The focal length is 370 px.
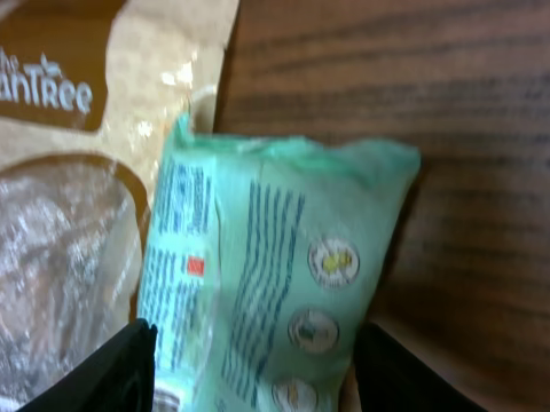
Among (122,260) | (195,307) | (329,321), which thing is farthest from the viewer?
(122,260)

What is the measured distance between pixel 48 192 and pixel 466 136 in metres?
0.146

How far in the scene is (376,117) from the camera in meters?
0.113

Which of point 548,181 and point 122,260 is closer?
point 548,181

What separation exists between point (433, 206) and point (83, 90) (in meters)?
0.130

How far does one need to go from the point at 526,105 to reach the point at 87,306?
153 mm

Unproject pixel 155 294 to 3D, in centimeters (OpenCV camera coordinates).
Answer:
(-3.9, 2.9, 12.1)

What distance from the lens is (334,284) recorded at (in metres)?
0.090

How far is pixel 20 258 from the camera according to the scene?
13.9 cm

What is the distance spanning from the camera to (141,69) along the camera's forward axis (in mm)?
132

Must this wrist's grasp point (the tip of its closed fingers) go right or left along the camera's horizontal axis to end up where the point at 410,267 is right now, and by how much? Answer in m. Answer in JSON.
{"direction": "right", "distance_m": 0.042}

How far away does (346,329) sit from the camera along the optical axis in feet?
0.303

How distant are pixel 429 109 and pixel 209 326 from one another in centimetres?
9.0

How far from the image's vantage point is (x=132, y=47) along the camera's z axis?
0.132 metres

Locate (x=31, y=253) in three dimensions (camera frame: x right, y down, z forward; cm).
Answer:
(-9.3, 1.8, 13.9)

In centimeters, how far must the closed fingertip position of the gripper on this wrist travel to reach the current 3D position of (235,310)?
1.4

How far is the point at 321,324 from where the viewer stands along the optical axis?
0.303 ft

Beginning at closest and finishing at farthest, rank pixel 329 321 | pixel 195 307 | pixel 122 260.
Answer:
pixel 329 321
pixel 195 307
pixel 122 260

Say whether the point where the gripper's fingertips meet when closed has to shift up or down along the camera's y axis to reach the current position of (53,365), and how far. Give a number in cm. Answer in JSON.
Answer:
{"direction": "down", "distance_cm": 2.5}

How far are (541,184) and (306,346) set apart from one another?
0.237 feet

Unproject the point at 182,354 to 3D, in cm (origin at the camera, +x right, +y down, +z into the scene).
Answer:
(-2.9, 4.7, 11.7)

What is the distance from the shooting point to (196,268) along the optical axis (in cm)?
11.3

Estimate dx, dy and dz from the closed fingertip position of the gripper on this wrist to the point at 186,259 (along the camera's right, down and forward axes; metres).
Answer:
(-0.025, -0.018, 0.019)

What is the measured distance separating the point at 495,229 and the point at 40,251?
0.503 ft

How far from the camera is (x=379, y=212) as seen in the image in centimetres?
8.8

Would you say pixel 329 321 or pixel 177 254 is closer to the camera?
pixel 329 321

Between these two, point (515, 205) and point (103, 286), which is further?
point (103, 286)
